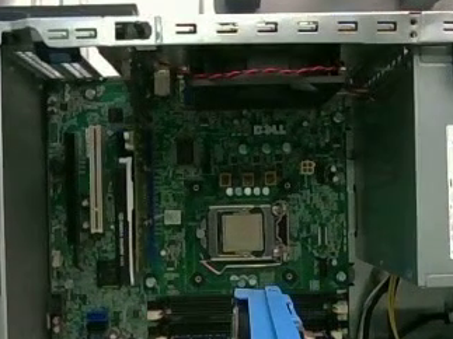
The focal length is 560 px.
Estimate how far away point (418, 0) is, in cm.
44.9
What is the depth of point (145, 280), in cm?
45.3
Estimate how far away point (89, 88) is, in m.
0.451
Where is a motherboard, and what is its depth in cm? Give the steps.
Position in the image: (181, 203)
Edge pixels: (49, 225), (346, 219)
Size in the image = √((346 − 49)² + (225 − 219)²) = 297 px
Physical size ≈ 24.3 cm
Depth = focal length × physical size / size in the image = 560 × 24.3 / 297 = 45.8 cm
